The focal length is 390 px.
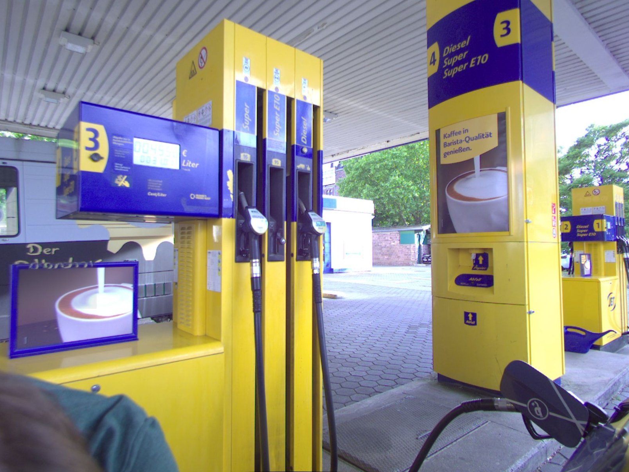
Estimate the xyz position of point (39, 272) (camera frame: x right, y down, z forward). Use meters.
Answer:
(-3.20, 0.41, 4.39)

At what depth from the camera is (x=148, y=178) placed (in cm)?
144

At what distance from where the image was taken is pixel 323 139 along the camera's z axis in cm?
204

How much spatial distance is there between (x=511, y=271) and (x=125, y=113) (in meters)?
3.16

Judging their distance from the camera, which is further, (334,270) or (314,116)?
(334,270)

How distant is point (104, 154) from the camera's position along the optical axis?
1.25 m

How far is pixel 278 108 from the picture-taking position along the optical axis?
1666 millimetres

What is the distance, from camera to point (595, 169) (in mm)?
22935

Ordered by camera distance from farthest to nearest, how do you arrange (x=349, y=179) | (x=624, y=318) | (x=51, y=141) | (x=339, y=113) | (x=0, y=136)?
(x=349, y=179)
(x=624, y=318)
(x=51, y=141)
(x=0, y=136)
(x=339, y=113)

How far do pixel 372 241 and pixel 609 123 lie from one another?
15.1 m

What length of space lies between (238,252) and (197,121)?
65.1ft

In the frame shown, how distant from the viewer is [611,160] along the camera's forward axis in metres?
25.9

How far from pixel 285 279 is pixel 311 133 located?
28.2ft

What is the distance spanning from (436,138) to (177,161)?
3.11 m

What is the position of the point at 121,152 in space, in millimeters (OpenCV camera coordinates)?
(-597, -246, 1173)

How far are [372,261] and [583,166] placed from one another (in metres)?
14.7

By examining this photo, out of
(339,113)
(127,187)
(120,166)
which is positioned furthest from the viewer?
(339,113)

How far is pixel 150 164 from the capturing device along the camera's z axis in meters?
1.25

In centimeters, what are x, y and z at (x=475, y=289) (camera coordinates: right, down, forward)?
(615, 198, 1533)

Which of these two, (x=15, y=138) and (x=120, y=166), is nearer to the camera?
(x=120, y=166)

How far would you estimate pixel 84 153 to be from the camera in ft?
4.22

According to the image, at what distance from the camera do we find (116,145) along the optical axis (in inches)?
53.2

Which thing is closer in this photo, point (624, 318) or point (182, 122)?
point (182, 122)
